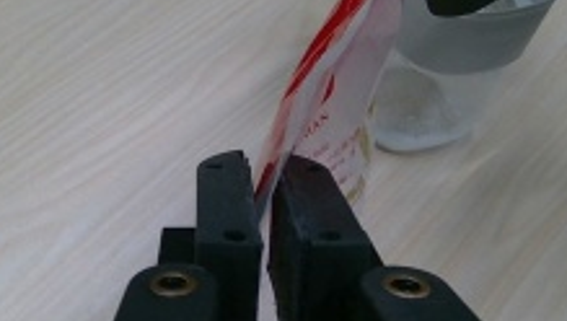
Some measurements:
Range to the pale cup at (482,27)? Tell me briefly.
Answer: About 0.278 m from the camera.
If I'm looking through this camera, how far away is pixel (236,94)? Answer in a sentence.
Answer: That's 0.358 m.
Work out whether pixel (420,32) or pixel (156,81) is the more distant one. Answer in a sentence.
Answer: Pixel (156,81) is more distant.
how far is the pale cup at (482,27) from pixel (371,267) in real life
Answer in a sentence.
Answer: My estimate is 0.224 m.
